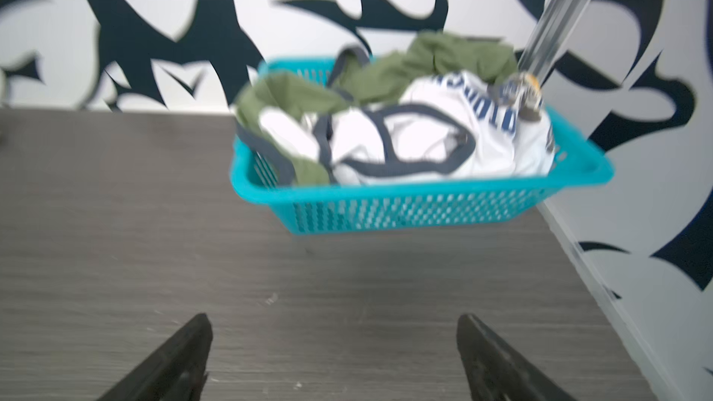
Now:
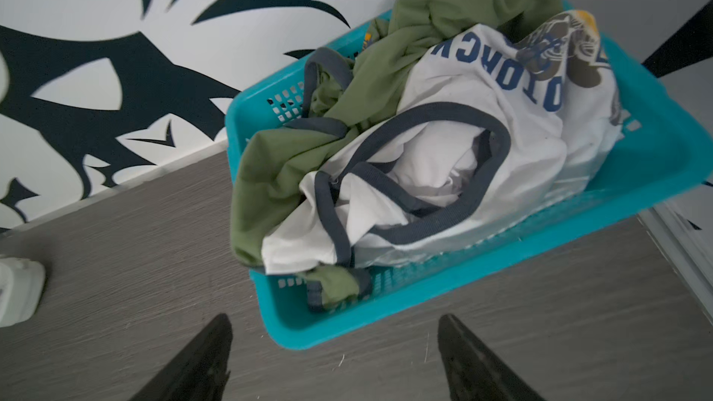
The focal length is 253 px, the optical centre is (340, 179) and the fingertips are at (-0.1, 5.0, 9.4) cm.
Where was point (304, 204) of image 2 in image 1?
[302, 127]
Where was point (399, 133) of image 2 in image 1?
[395, 113]
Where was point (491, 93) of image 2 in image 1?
[466, 111]
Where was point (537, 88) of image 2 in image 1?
[498, 114]
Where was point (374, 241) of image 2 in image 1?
[350, 172]
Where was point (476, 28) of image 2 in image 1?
[463, 71]
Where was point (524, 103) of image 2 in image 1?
[489, 125]
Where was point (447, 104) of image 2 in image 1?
[435, 109]
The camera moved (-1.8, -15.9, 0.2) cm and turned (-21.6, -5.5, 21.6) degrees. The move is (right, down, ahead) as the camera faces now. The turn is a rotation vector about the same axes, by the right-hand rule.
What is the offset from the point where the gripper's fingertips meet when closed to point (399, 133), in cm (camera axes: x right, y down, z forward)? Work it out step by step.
Same point in image 1: (395, 113)
Lens distortion: small
With the camera's turn undone = (395, 113) rotated by (21.6, 5.5, -21.6) degrees = (379, -34)
Parallax in y = -34 - 133 = -167 px
Pixels from centre = -34 - 179 = -213 px
Depth = (focal length * move down - pixels from centre * move ahead) / parallax = (253 * (-15.9) - (-213) * 0.2) / (-167) = (-4022.7 - (-42.6)) / (-167) = -3980.1 / (-167) = 23.8 cm
Right of the camera ~ 5.6 cm
Down from the camera ~ -4.1 cm
From the fingertips = (right, down, depth) - fingertips = (5.6, -4.1, 23.8) - (-0.1, 5.0, 9.4) = (5.7, -9.1, 14.4) cm
Would closing now pinch that exact spot? no
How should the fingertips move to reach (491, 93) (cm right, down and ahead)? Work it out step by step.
Same point in image 1: (466, 111)
Lens distortion: small
With the camera's turn undone = (466, 111) rotated by (21.6, 5.5, -21.6) degrees = (468, -82)
Parallax in y = -82 - 93 = -175 px
Pixels from centre = -82 - 179 = -261 px
Depth = (focal length * move down - pixels from centre * move ahead) / parallax = (253 * (-15.9) - (-261) * 0.2) / (-175) = (-4022.7 - (-52.2)) / (-175) = -3970.5 / (-175) = 22.7 cm
Right of the camera ~ 13.6 cm
Down from the camera ~ -7.2 cm
From the fingertips = (right, down, depth) - fingertips = (13.6, -7.2, 22.7) - (-0.1, 5.0, 9.4) = (13.7, -12.2, 13.3) cm
Would closing now pinch that exact spot? no
